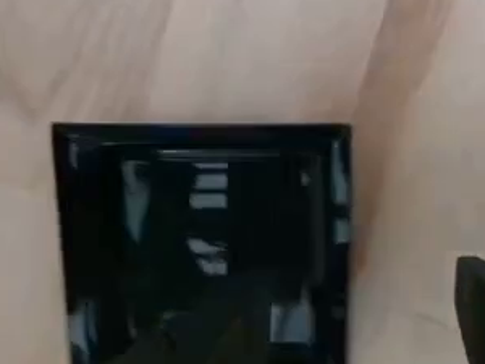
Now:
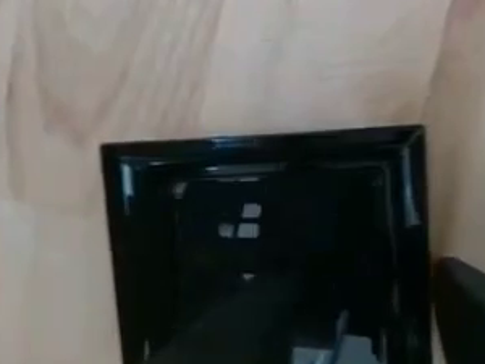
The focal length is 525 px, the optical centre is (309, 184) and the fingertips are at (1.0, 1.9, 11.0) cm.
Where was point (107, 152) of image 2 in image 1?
[57, 131]
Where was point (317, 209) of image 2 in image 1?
[254, 190]
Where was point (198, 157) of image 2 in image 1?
[145, 140]
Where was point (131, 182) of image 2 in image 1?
[80, 160]
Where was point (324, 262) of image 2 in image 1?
[258, 238]
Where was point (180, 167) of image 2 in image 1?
[129, 148]
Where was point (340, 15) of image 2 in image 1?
[284, 14]
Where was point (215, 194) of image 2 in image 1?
[160, 173]
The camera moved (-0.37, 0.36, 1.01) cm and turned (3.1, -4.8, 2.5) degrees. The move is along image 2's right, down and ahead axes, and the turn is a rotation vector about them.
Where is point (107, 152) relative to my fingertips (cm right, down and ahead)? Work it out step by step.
Match in image 1: (57, 131)
Lens distortion: small
Corrected for the turn = (57, 131) rotated by (-3.1, 4.8, -2.5) degrees = (109, 171)
Disparity in y = 171 − 152 = 19 px
Pixels from centre = 171 − 184 = -13 px
Depth = (focal length × move down − pixels from centre × move ahead) ÷ disparity = (525 × 0.36 − (-13) × 1.01) ÷ 19 = (189 − (-13.13)) ÷ 19 = 202.13 ÷ 19 = 10.6 cm
Right of the camera = (x − centre x) × depth ÷ focal length = (107 − 309) × 10.6 ÷ 525 = -4.1 cm
Down from the camera = (y − centre y) × depth ÷ focal length = (152 − 184) × 10.6 ÷ 525 = -0.6 cm
From the fingertips = (right, down, depth) − fingertips = (-4.1, -0.6, 10.6) − (1.0, 1.9, 11.0) = (-5.1, -2.5, -0.4) cm
Between the fingers? no
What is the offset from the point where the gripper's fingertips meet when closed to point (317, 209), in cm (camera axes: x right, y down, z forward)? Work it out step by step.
Match in image 1: (254, 190)
Lens distortion: small
Corrected for the turn = (254, 190) rotated by (-3.1, 4.8, -2.5) degrees = (299, 220)
Disparity in x = 299 − 317 = -18 px
Pixels from centre = 299 − 309 = -10 px
Depth = (focal length × move right − pixels from centre × move ahead) ÷ disparity = (525 × (-0.37) − (-10) × 1.01) ÷ (-18) = (-194.25 − (-10.1)) ÷ (-18) = -184.15 ÷ (-18) = 10.2 cm
Right of the camera = (x − centre x) × depth ÷ focal length = (317 − 309) × 10.2 ÷ 525 = 0.2 cm
Down from the camera = (y − centre y) × depth ÷ focal length = (209 − 184) × 10.2 ÷ 525 = 0.5 cm
From the fingertips = (right, down, depth) − fingertips = (0.2, 0.5, 10.2) − (1.0, 1.9, 11.0) = (-0.8, -1.4, -0.8) cm
Between the fingers? maybe
